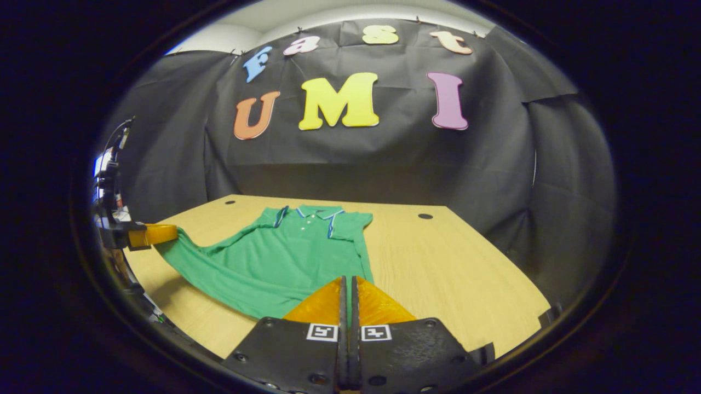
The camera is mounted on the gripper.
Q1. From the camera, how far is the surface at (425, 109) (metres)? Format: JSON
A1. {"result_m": 0.555}

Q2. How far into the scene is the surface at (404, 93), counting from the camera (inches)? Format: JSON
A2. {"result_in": 22.4}

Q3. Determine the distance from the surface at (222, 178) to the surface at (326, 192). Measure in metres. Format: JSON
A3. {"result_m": 0.688}

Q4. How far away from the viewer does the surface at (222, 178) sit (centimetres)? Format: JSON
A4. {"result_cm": 84.1}

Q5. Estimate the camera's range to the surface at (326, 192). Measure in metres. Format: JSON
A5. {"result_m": 0.769}

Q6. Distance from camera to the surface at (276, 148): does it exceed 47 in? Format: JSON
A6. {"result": false}

